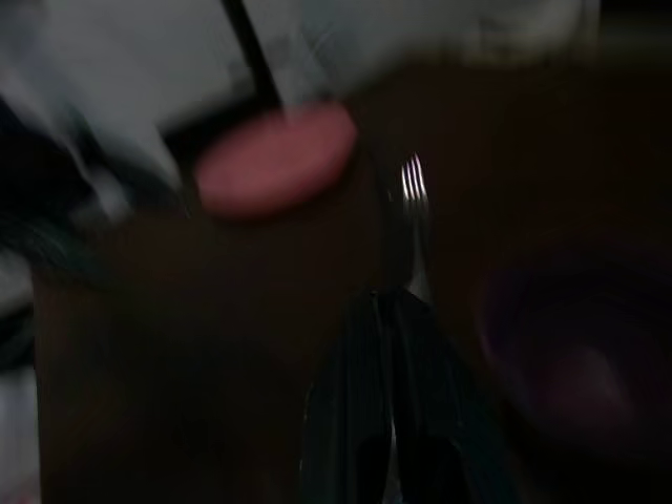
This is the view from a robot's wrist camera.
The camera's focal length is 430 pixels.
the spot at (391, 319) depth estimate	8.8 centimeters
viewer distance to the spot at (422, 345)	7.8 centimeters
the spot at (345, 416) vs the spot at (426, 312) nearer	the spot at (345, 416)
viewer distance to the spot at (390, 308)	9.1 centimeters
measured depth of the spot at (380, 311)	9.0 centimeters
range the spot at (380, 311) to the spot at (391, 319)	0.3 centimeters
